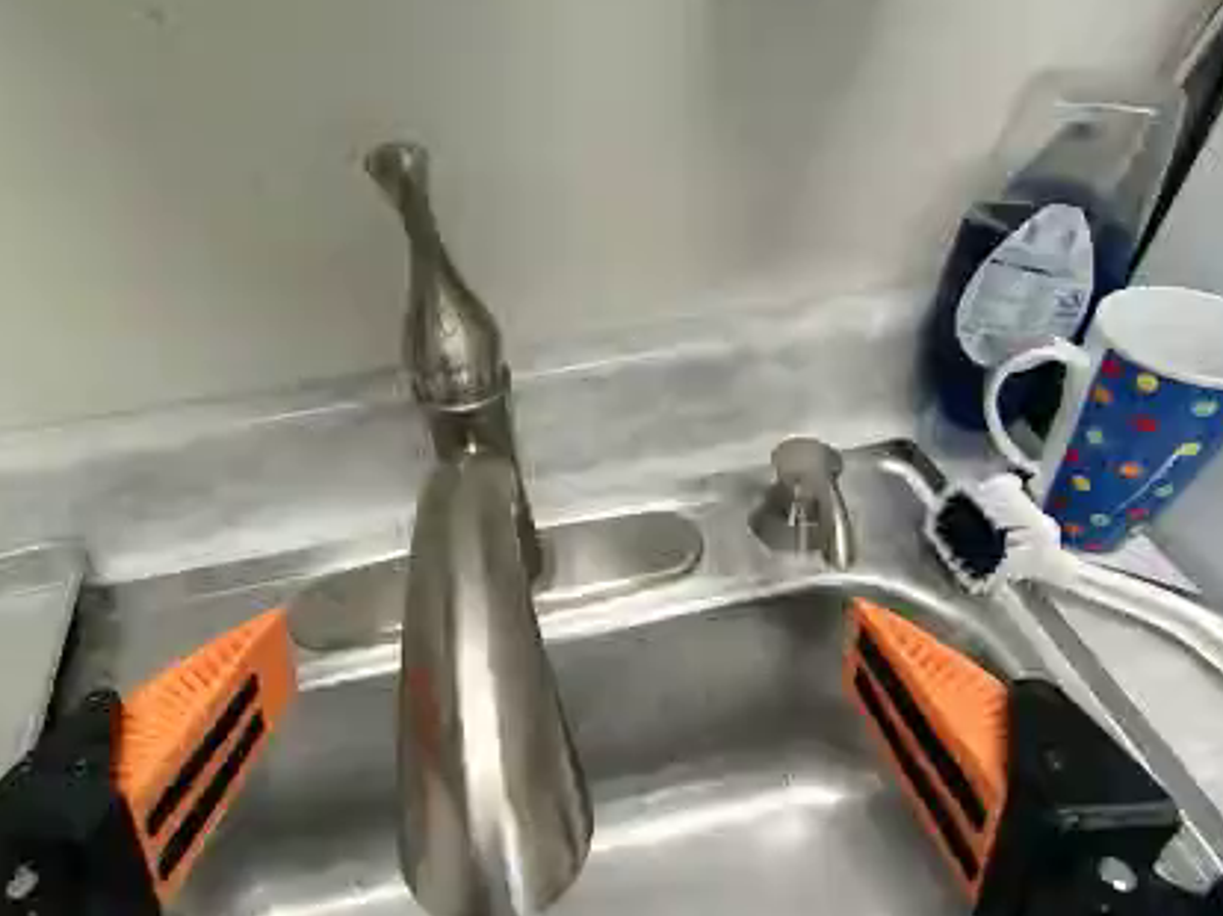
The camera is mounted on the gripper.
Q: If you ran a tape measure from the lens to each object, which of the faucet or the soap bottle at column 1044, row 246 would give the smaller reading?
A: the faucet
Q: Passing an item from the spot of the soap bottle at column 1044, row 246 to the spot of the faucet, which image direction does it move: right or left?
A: left
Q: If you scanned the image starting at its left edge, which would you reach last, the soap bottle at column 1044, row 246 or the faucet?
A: the soap bottle
